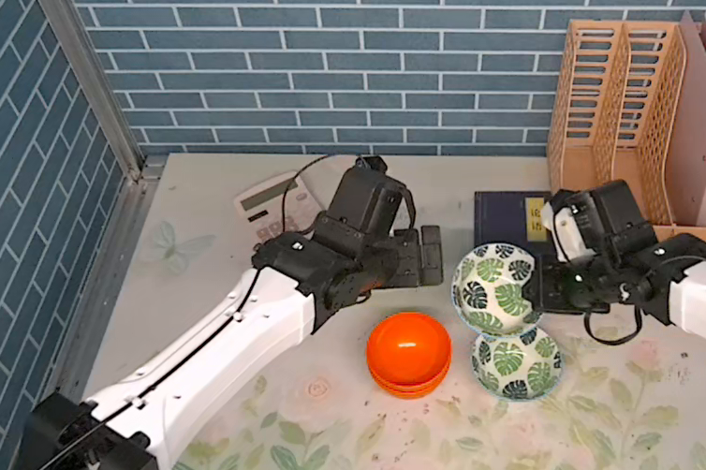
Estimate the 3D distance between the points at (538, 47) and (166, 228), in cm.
67.4
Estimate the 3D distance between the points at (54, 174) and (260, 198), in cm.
30.2
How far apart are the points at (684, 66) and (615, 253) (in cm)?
45.0
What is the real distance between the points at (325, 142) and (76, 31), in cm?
42.5
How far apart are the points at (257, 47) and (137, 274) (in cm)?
40.7
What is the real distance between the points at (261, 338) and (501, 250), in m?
0.410
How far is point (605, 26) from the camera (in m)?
1.060
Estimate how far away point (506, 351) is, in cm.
97.7
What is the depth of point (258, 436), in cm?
91.4
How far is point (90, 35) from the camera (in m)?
1.069
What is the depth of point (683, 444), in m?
0.912
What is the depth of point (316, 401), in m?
0.943
